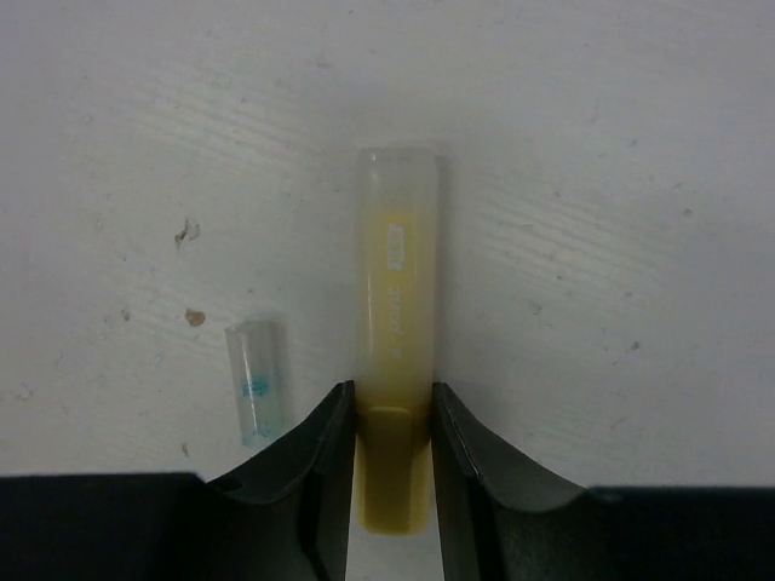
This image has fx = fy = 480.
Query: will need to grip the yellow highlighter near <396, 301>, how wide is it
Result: 2.1cm
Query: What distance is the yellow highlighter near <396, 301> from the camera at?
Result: 13.2cm
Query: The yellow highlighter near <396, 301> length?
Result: 11.3cm
